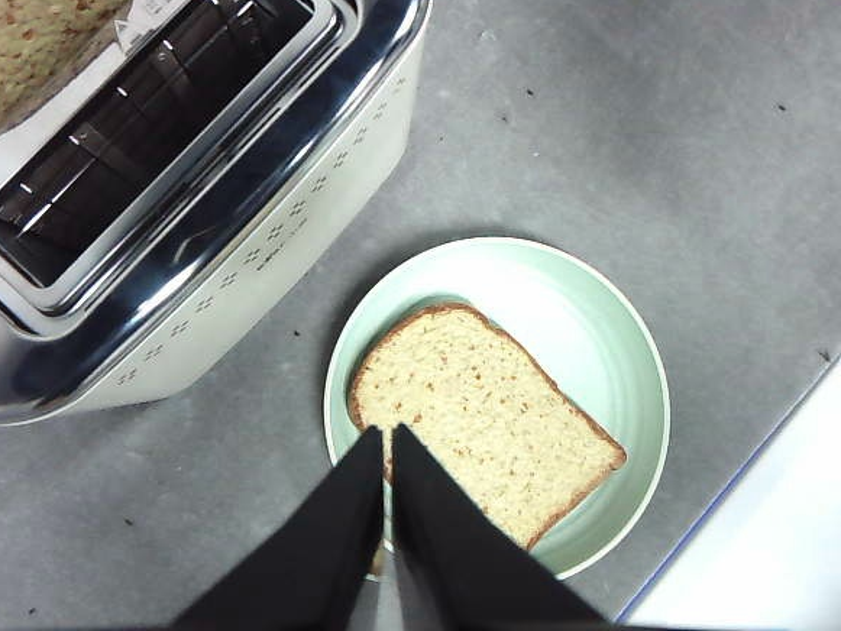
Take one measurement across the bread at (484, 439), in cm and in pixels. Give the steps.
Real span ≈ 14.3 cm
Edge pixels: (384, 336), (560, 516)
Span in the image = sqrt((560 - 384)^2 + (516 - 336)^2) = 252 px
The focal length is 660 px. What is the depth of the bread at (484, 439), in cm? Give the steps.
Distance = focal length * real span / span in the image = 660 * 14.3 / 252 = 37.5 cm
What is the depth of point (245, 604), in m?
0.070
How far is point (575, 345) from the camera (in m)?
0.407
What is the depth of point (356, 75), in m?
0.239
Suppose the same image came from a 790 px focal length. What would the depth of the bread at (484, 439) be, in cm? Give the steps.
Distance = focal length * real span / span in the image = 790 * 14.3 / 252 = 44.8 cm
